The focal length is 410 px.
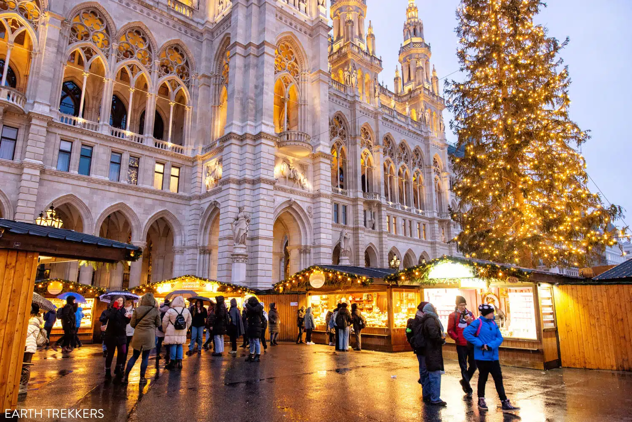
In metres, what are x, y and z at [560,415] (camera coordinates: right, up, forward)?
(3.90, -3.27, 6.53)

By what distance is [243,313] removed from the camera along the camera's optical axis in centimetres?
1580

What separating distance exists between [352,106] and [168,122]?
17.0 metres

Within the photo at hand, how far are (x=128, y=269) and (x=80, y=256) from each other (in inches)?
1056

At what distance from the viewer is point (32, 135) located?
22406 mm

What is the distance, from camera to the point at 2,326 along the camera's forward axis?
591cm

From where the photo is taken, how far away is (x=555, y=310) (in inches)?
481

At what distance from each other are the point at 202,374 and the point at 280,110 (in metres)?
27.6

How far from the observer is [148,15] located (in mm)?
28797

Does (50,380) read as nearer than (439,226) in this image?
Yes

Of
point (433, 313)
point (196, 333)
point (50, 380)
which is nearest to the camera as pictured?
point (433, 313)

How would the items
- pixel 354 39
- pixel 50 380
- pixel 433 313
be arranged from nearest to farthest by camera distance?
pixel 433 313 < pixel 50 380 < pixel 354 39

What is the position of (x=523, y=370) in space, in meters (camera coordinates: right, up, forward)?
(5.70, -4.37, 11.23)

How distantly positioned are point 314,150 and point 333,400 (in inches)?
942

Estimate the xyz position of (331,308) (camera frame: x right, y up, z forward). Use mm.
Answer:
(662, -4190, 17609)

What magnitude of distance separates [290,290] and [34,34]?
68.7 feet

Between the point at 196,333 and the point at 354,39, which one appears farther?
the point at 354,39

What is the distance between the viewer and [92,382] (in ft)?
28.9

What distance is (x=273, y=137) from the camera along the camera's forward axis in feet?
87.5

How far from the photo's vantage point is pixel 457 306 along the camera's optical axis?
845 centimetres

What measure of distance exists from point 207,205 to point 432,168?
28678 mm

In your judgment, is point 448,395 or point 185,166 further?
point 185,166

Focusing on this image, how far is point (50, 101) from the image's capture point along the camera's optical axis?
77.8 feet
